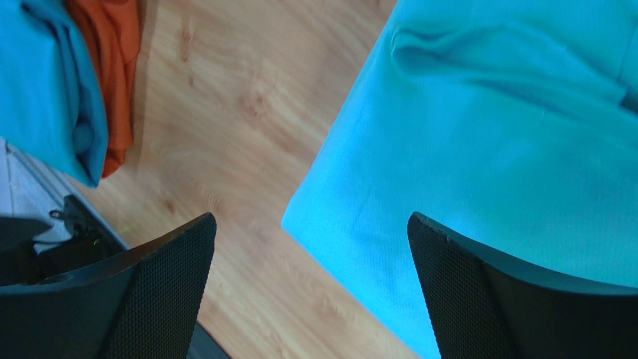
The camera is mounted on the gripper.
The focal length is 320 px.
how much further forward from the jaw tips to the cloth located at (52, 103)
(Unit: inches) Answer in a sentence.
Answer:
The forward distance from the fingertips along the gripper's axis to the cloth located at (52, 103) is 5.5 inches.
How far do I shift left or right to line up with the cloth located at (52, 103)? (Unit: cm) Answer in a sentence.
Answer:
The left/right gap between the gripper fingers and the cloth located at (52, 103) measures 22.6 centimeters to the left.
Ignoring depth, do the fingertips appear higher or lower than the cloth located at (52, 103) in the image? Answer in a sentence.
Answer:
In the image, the fingertips appear lower than the cloth located at (52, 103).
